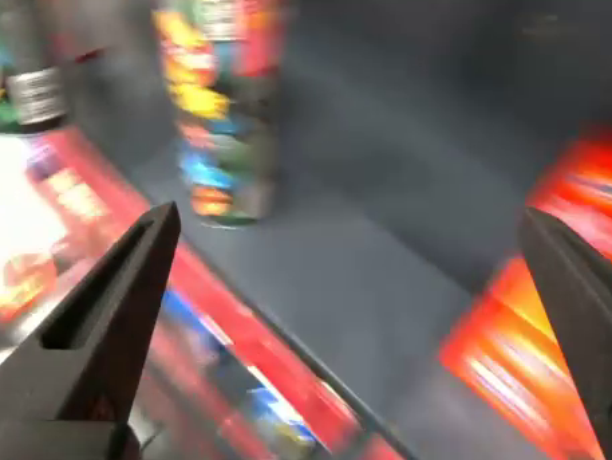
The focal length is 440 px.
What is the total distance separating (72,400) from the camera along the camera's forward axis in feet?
0.223

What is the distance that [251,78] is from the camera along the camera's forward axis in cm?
27.0

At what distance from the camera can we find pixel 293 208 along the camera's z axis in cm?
40.9

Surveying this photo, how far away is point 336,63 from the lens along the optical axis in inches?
19.64

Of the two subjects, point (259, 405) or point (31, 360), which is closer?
point (31, 360)

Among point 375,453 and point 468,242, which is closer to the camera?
point 375,453

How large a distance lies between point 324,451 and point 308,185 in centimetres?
23.4

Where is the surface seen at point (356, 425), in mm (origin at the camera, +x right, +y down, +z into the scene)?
(36, 137, 303)

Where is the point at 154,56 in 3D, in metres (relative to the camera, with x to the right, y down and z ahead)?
(-0.176, -0.202, 0.513)

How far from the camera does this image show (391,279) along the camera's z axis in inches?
14.59

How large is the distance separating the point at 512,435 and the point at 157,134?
0.409 meters

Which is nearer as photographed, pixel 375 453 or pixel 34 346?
pixel 34 346

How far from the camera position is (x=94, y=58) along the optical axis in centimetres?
50.2

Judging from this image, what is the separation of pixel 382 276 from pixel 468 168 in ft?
0.495

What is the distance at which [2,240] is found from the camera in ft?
1.612

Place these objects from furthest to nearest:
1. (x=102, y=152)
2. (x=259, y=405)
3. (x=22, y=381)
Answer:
1. (x=102, y=152)
2. (x=259, y=405)
3. (x=22, y=381)

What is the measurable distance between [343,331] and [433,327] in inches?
2.86

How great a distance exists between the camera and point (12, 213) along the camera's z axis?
50.5 centimetres

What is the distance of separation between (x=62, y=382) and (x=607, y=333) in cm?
9.7

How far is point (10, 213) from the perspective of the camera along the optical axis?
505 mm

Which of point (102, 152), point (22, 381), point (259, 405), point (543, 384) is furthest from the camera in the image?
point (102, 152)

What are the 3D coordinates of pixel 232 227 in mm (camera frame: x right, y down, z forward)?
(-64, -2, 386)

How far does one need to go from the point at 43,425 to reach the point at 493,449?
0.306 m
